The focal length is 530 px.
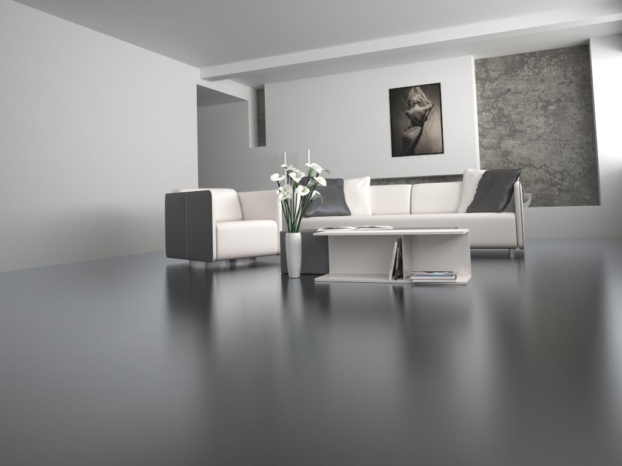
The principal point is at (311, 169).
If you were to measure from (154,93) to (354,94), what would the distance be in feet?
9.63

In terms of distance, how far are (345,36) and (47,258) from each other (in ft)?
13.2

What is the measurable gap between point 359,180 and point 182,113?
2715 mm

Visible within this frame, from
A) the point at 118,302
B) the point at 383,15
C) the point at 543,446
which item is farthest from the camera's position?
the point at 383,15

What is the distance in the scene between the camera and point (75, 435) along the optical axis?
119 centimetres

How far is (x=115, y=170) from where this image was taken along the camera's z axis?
6.04 m

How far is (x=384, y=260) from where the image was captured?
3645 mm

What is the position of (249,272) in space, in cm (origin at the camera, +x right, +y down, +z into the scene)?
(-47, 80, 410)

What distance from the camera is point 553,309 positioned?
2.38m

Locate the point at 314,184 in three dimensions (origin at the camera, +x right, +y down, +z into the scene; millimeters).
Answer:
(26, 102, 3582)

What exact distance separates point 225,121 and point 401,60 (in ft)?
10.3

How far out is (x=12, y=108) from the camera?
16.2 ft

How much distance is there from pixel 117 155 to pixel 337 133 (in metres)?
3.33

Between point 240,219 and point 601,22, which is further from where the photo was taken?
point 601,22

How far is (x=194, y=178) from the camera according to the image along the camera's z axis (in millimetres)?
7366

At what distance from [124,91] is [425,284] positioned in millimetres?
4461

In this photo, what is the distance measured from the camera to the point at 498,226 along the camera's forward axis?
15.9 ft

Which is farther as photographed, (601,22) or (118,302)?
(601,22)

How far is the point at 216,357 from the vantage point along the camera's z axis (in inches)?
70.4

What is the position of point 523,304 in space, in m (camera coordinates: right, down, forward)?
(1.00, 0.64, 2.52)

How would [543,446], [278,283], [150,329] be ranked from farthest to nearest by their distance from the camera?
[278,283] → [150,329] → [543,446]

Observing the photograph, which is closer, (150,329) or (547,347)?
(547,347)

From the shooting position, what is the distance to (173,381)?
5.08 ft
